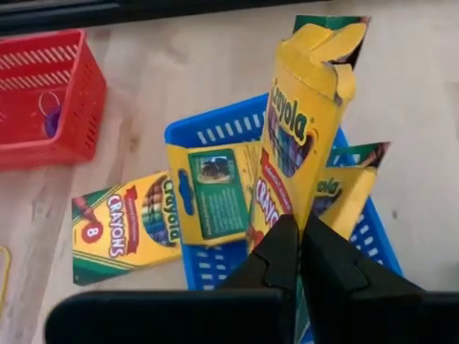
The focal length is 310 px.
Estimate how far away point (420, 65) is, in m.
0.27
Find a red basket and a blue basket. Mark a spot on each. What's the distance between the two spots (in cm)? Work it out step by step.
Red basket: pixel (31, 79), depth ~ 30.8 cm
Blue basket: pixel (229, 124), depth ~ 22.4 cm
Difference across the image ~ 21.8 cm
Depth difference = 30.8 - 22.4 = 8.4 cm
Straight-line distance = sqrt(difference across the image**2 + depth difference**2) = sqrt(21.8**2 + 8.4**2) = 23.4 cm
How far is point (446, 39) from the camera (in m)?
0.28
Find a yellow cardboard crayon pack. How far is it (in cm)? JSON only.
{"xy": [312, 94], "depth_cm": 9.2}
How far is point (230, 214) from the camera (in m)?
0.20
